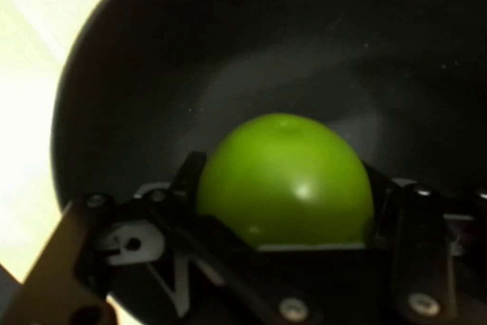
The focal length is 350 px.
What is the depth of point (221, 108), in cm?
17.4
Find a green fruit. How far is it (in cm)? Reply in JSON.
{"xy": [283, 190], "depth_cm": 11.0}
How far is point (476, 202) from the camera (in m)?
0.112
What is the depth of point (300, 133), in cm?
12.0
